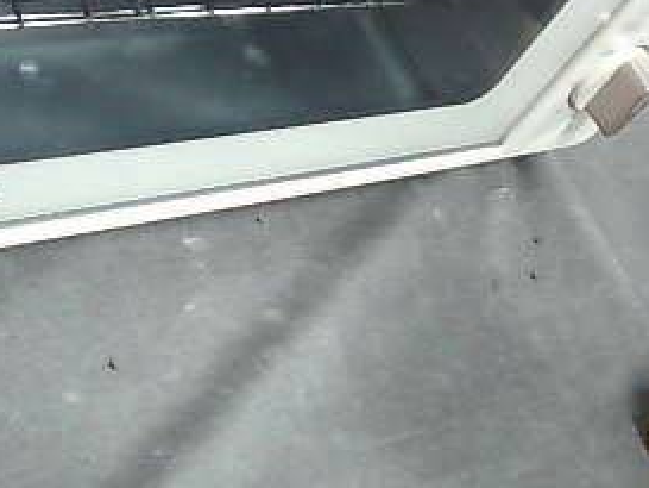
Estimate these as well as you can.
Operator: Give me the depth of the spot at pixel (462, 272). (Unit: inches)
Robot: ~19.3in.
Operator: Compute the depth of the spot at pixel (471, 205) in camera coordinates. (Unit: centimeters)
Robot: ~51.8cm.
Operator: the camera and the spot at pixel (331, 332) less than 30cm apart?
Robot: No.
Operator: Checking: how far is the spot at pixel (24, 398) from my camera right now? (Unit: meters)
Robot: ~0.363m.
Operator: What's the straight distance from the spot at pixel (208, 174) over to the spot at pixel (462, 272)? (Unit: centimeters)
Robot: ~14.5cm.
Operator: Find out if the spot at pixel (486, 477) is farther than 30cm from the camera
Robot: Yes.
